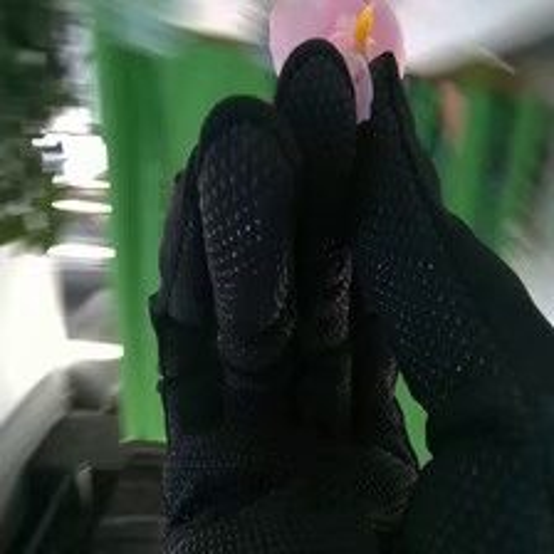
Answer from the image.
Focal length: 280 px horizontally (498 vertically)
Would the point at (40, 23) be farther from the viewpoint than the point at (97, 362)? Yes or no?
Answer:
No.
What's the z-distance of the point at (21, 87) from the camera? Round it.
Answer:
Roughly 2.0 metres from the viewpoint.
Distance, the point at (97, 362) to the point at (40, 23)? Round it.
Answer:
Roughly 1.6 metres.
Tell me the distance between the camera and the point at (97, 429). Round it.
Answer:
Roughly 2.5 metres from the viewpoint.
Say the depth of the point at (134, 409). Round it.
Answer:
1.3 metres from the camera.
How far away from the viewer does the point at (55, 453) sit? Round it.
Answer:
The point at (55, 453) sits about 2.3 metres away.
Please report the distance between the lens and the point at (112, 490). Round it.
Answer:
2.1 metres, roughly.
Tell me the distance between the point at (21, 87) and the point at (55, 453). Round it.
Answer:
~1.6 metres
